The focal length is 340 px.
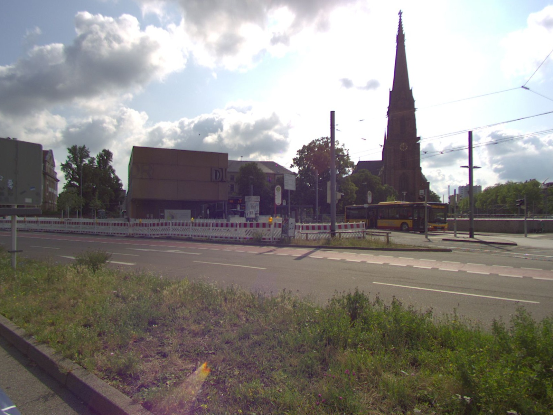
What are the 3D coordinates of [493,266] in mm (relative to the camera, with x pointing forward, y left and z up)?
(10893, -6537, -1723)

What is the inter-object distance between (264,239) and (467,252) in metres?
9.20

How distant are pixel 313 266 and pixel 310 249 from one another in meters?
5.06

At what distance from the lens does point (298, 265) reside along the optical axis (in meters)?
10.4

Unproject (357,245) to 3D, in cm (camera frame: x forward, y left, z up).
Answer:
(1693, -385, -179)

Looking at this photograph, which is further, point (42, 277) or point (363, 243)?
point (363, 243)

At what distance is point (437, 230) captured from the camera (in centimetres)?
3105

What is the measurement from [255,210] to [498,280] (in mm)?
18276

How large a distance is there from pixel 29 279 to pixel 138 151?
25858 millimetres

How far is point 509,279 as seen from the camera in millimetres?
8730

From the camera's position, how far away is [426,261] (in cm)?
1162

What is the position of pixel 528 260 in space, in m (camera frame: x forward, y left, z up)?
(12.58, -8.70, -1.80)

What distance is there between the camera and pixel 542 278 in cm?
866

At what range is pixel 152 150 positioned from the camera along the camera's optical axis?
31323mm

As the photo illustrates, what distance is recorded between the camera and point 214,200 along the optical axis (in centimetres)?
3373

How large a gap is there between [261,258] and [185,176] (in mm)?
22587

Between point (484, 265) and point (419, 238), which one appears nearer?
point (484, 265)

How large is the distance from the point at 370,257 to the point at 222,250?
244 inches

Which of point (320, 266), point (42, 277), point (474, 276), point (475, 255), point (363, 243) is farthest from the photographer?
point (363, 243)

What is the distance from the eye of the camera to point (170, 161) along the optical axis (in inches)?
1258

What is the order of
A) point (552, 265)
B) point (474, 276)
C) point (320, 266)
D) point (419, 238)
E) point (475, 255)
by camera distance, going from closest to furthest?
point (474, 276), point (320, 266), point (552, 265), point (475, 255), point (419, 238)

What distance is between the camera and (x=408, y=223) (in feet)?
107

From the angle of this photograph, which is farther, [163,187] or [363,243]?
[163,187]
